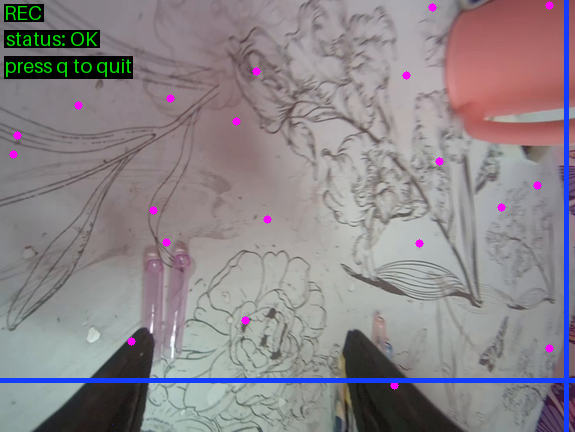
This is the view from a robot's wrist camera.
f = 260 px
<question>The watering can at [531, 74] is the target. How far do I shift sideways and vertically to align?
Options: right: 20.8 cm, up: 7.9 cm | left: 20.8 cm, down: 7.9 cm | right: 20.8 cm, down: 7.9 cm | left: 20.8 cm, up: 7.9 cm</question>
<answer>right: 20.8 cm, up: 7.9 cm</answer>
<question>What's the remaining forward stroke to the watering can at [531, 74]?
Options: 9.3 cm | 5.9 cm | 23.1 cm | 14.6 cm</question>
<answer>14.6 cm</answer>
